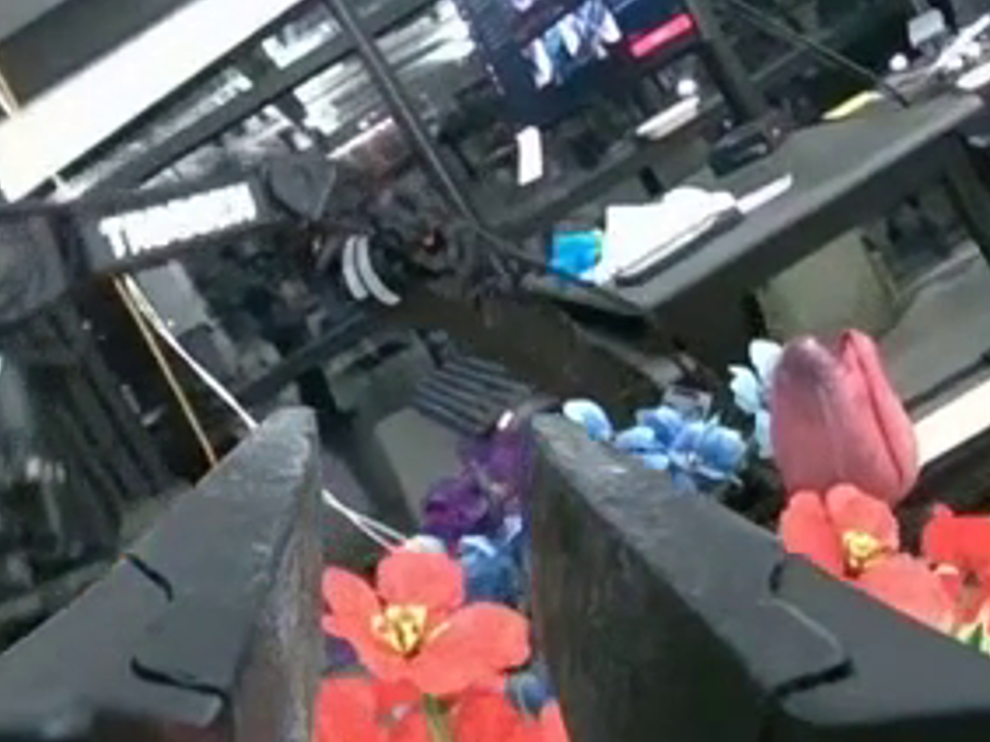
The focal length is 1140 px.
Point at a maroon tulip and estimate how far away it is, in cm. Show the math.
Position in the image: (841, 414)
Edges: (775, 427), (903, 412)
Size in the image = √((903 - 775)² + (427 - 412)²) = 129 px
Actual size ≈ 3.3 cm
Distance from the camera = focal length × actual size / size in the image = 1140 × 3.3 / 129 = 29.2 cm
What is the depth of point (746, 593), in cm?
6.9
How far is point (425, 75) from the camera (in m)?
3.580
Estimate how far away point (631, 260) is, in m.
1.371
